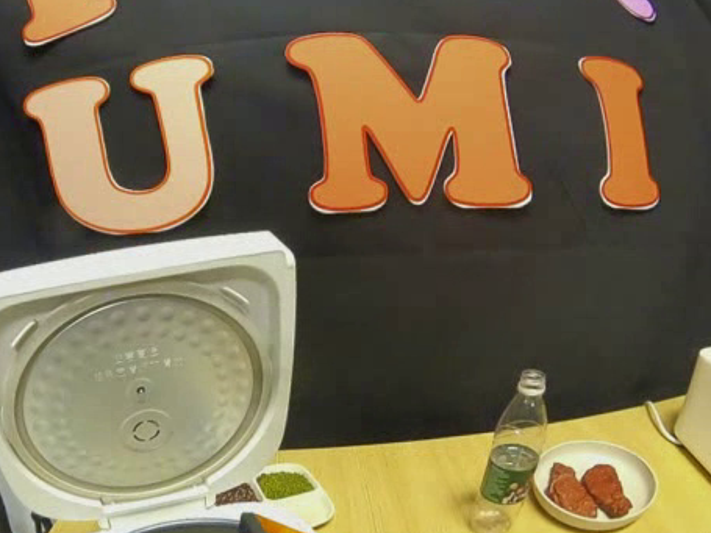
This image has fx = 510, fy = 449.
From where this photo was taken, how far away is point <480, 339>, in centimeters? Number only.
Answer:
80.6
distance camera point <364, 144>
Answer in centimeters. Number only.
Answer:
75.5
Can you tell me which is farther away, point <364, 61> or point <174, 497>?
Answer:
point <364, 61>
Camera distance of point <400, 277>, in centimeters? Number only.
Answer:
79.4
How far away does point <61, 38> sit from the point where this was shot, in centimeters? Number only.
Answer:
70.5
